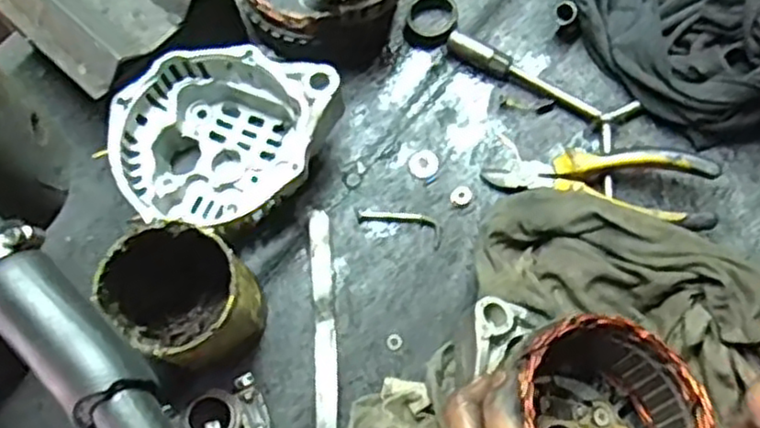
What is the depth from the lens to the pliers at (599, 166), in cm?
50.6
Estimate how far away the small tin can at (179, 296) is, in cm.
42.8
